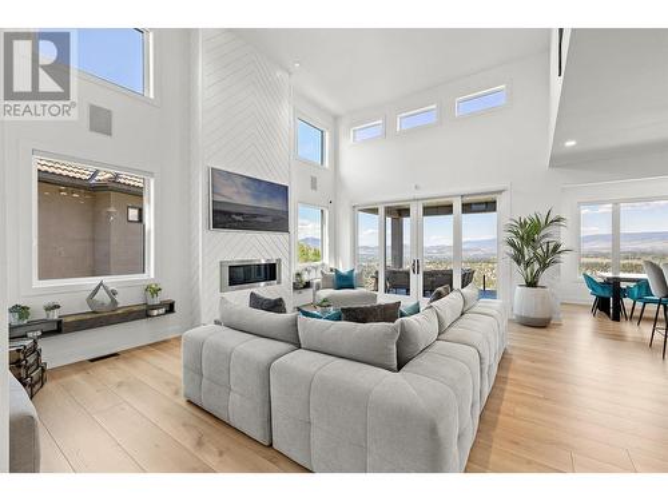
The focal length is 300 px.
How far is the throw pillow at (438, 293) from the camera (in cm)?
294.3
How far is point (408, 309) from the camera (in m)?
2.49
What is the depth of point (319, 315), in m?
2.27
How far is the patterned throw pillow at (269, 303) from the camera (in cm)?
269.1
